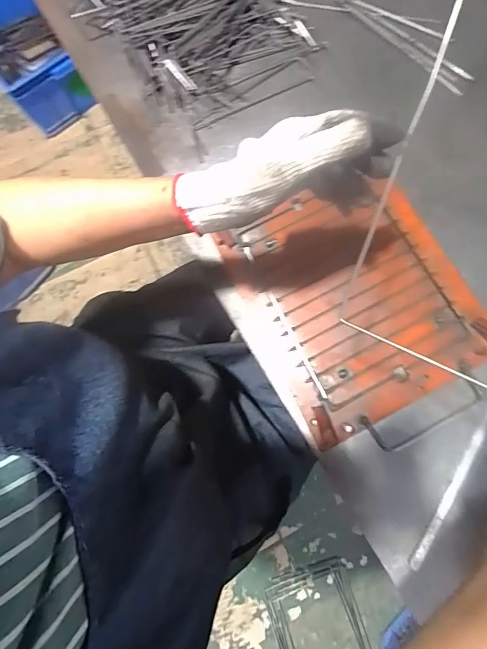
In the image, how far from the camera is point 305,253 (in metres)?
0.466

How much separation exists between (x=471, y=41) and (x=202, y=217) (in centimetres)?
55.1

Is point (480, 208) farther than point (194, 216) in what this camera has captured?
Yes

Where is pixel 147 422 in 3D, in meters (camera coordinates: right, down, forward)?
(-0.072, 0.072, 0.312)

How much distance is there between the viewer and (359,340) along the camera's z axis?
0.439 metres

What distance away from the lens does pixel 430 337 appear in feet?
1.400

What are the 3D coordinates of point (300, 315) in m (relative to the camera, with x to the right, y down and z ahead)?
(0.071, -0.015, 0.451)

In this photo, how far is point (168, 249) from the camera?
4.169ft

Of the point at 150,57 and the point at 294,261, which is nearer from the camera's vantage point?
the point at 294,261

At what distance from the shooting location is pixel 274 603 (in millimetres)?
1031

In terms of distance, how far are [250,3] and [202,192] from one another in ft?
1.512

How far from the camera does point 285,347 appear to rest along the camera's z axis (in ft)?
1.478

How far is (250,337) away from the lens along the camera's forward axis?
18.37 inches

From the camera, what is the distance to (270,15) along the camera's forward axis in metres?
0.527

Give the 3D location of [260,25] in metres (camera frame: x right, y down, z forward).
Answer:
(0.028, -0.460, 0.531)

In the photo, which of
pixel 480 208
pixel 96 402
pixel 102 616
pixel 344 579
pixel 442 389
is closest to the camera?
pixel 102 616

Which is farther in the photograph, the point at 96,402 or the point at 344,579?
the point at 344,579

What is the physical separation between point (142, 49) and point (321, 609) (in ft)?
4.288

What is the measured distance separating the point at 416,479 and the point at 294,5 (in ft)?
2.270

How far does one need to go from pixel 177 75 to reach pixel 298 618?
1257 mm

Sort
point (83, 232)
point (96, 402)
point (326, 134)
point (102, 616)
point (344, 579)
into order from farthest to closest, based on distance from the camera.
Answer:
point (344, 579)
point (83, 232)
point (96, 402)
point (326, 134)
point (102, 616)

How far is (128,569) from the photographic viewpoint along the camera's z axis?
0.755 feet

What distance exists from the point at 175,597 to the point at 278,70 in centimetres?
62.5
